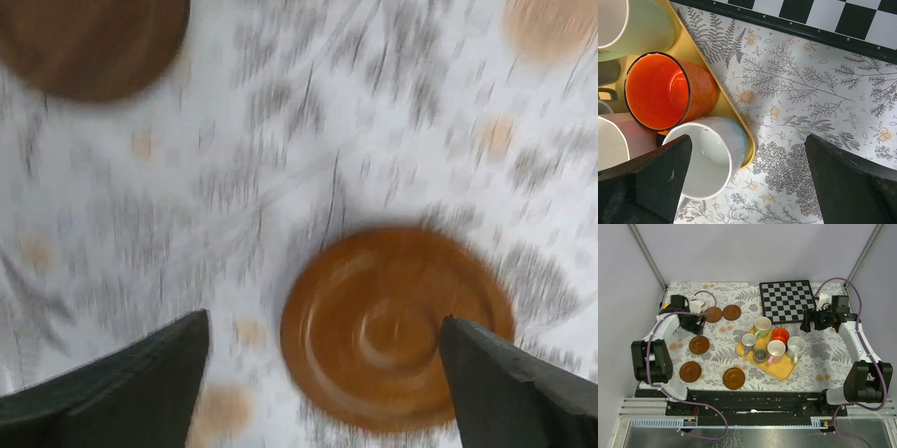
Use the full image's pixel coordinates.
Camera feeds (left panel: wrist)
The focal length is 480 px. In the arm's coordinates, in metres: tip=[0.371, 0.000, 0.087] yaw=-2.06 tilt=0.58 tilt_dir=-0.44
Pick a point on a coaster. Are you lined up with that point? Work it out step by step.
Coaster: at (396, 327)
Spot straight below the gripper: (334, 267)
Gap right in the picture ~ 0.030 m
Gap up in the picture ~ -0.031 m
Picture right, in the arm's axes = (cos(yaw), sin(yaw)) = (cos(-2.06), sin(-2.06)) = (-0.470, -0.883)
Picture up, in the arm's axes = (-sin(yaw), cos(yaw)) = (0.883, -0.470)
Move = gap right * picture right + gap up * picture up = 0.030 * (-0.470, -0.883) + (-0.031) * (0.883, -0.470) = (-0.041, -0.012) m
Goal = tip + move = (0.371, 0.000) + (-0.041, -0.012) = (0.330, -0.012) m
Length of the move = sqrt((-0.041)**2 + (-0.012)**2) = 0.043 m
Lined up (within 0.02 m)? 0.043 >= 0.02, so no
